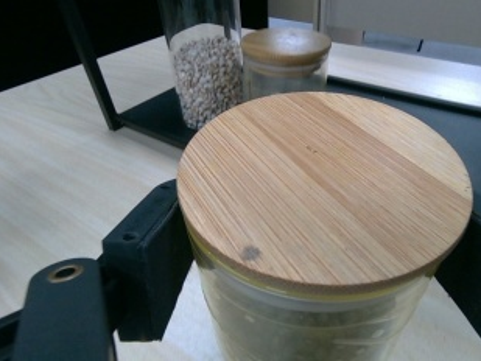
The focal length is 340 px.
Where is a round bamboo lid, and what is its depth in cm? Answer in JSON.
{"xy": [326, 185], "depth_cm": 7.9}
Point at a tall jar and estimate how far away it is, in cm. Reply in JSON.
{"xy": [200, 10], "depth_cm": 28.7}
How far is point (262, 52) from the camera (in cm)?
27.4
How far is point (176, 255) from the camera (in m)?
0.084
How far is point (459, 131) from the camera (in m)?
0.375
